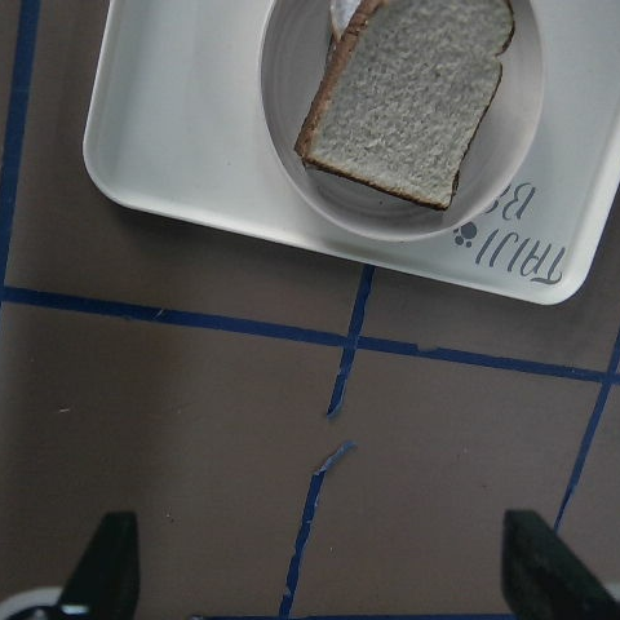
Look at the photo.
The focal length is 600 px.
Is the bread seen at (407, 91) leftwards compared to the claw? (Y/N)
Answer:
N
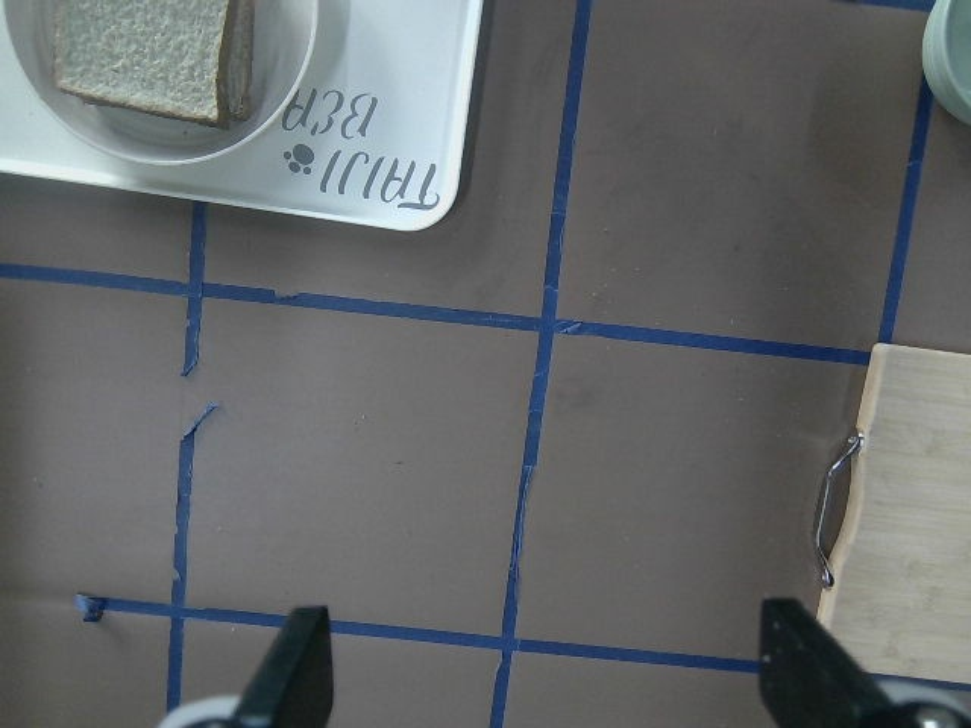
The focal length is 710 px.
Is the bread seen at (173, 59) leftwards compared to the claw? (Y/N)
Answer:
Y
